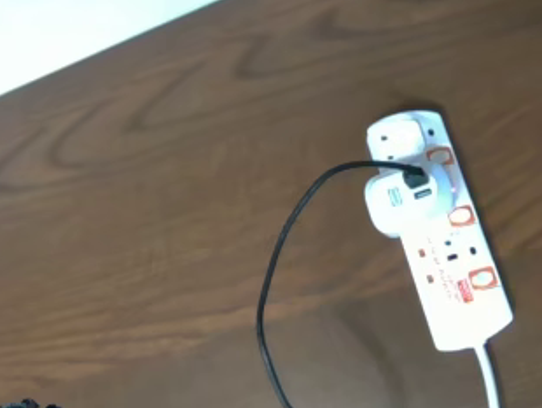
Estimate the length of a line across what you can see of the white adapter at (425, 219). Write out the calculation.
True span ≈ 20.9 cm
Endpoints: (387, 116), (473, 347)
Span in the image = √((473 - 387)² + (347 - 116)²) = 246 px
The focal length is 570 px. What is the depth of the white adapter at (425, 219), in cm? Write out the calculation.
Distance from the camera = focal length · true span / span in the image = 570 · 20.9 / 246 = 48.4 cm
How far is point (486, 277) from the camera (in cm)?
45.9
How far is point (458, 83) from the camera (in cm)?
52.0
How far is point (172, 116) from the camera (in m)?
0.604
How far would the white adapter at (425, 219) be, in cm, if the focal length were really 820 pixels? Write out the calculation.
Distance from the camera = focal length · true span / span in the image = 820 · 20.9 / 246 = 69.7 cm
